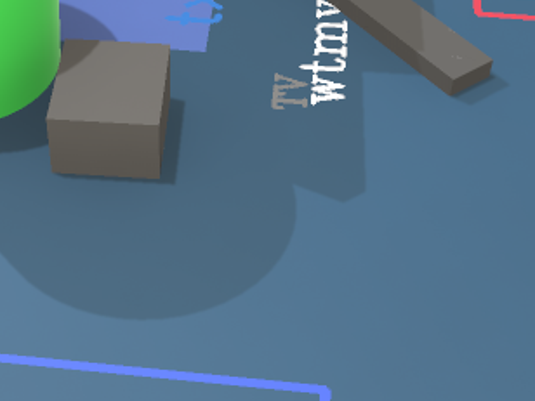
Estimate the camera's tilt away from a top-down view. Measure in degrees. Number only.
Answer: 44
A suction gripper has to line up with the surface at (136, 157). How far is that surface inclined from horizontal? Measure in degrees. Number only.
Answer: 90
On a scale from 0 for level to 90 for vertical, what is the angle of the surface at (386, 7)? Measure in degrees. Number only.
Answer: 0
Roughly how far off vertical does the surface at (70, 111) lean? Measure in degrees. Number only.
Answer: 88
